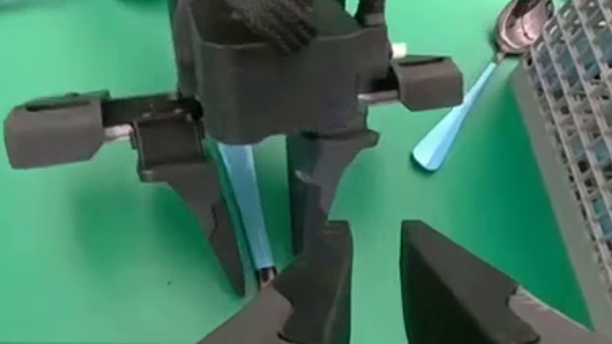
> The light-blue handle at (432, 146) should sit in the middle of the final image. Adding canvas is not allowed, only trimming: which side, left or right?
Left
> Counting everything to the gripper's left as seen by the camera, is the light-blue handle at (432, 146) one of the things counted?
No
